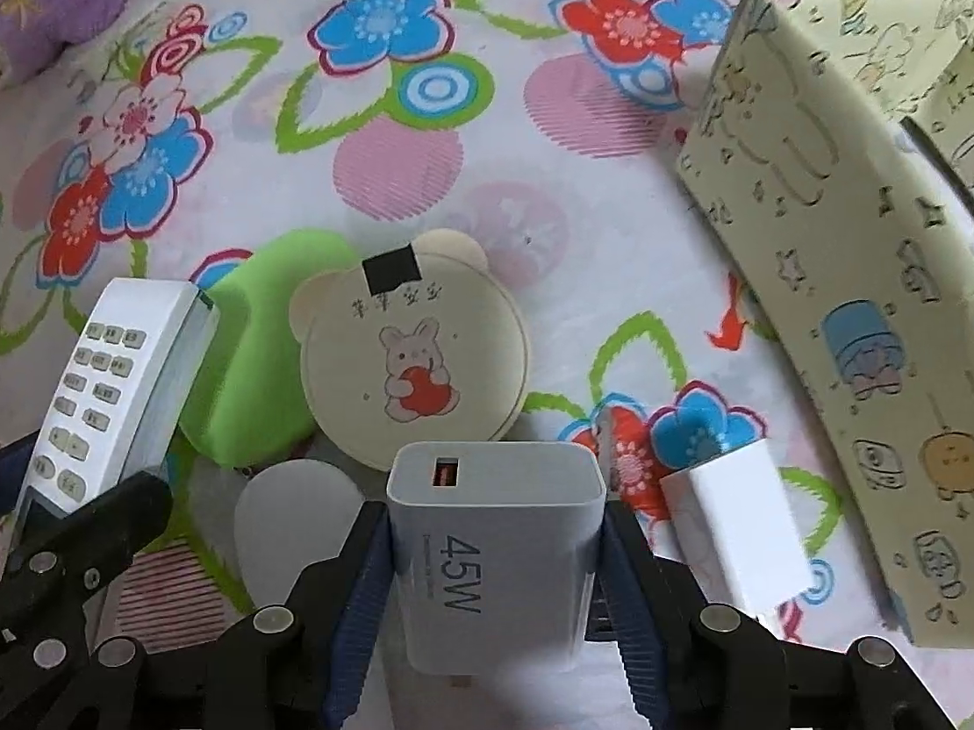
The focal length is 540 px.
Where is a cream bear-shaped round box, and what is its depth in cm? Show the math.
Location: (419, 351)
Edges: (303, 381), (521, 317)
Apparent size = sqrt((521 - 303)^2 + (381 - 317)^2) = 227 px
True size ≈ 7.3 cm
Depth = focal length * true size / apparent size = 540 * 7.3 / 227 = 17.4 cm
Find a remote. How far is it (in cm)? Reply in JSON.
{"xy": [137, 359], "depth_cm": 12.3}
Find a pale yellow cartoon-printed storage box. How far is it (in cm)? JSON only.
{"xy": [858, 109], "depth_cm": 9.2}
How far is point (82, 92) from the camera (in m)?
0.25
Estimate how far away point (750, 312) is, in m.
0.18
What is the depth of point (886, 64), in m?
0.14
